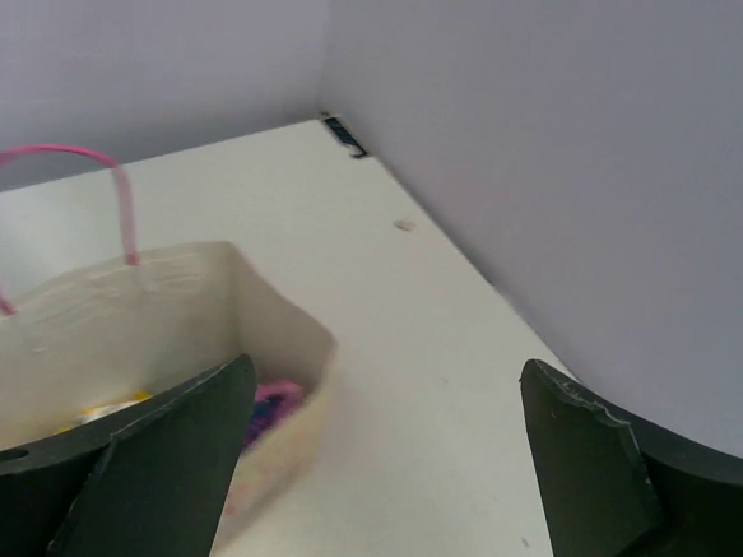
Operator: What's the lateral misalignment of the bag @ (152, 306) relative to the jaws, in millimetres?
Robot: Approximately 178 mm to the left.
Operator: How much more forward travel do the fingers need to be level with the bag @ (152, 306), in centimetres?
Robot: About 14.6 cm along the axis.
